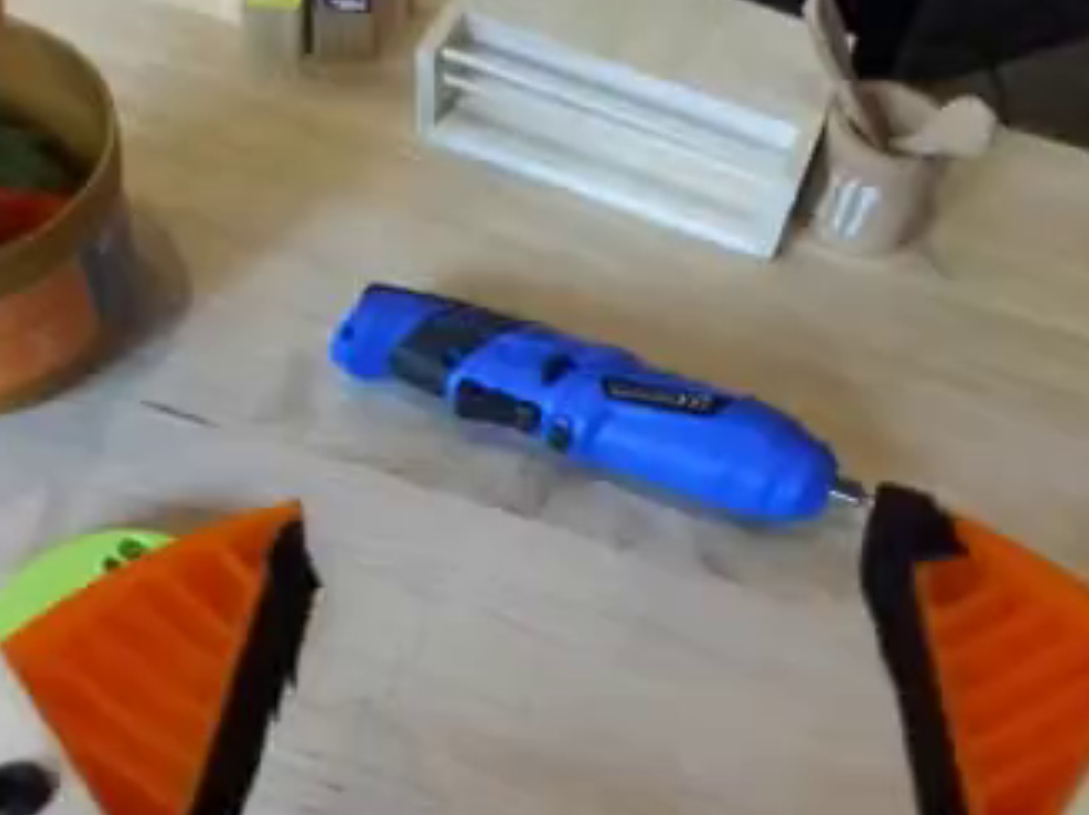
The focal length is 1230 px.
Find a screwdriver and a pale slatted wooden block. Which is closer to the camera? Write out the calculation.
Screwdriver: at (589, 399), depth ≈ 47.2 cm
Pale slatted wooden block: at (629, 85), depth ≈ 56.0 cm
Compare the depths: 47.2 < 56.0
Closer to the camera: screwdriver
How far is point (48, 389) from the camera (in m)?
0.487
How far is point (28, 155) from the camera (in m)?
0.493
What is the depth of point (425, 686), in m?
0.452
